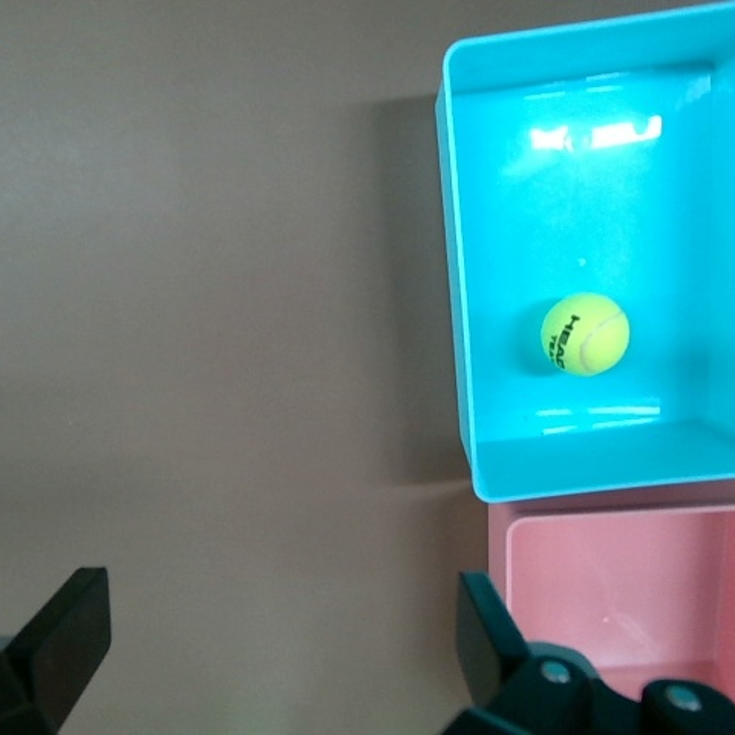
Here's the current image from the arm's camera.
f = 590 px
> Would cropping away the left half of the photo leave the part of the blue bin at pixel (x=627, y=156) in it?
yes
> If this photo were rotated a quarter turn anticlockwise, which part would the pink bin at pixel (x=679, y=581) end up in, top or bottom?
top
